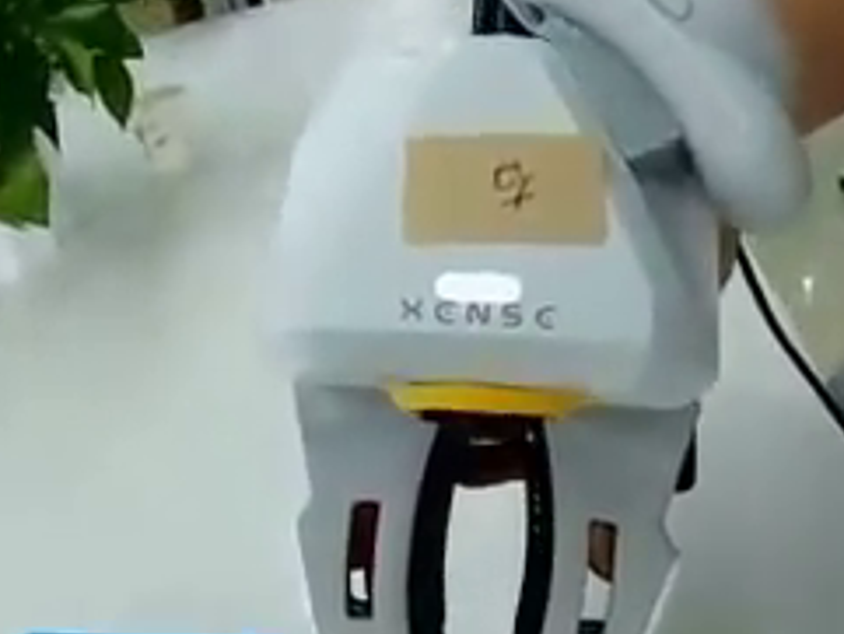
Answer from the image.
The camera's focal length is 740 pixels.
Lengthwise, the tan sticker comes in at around 0.027m.
